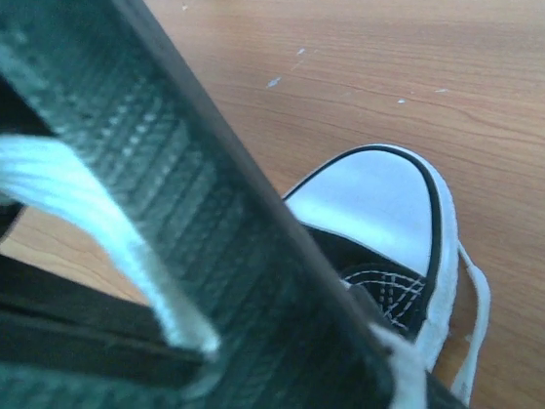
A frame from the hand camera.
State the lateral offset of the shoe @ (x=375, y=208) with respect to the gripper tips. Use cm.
Right 2.4 centimeters.
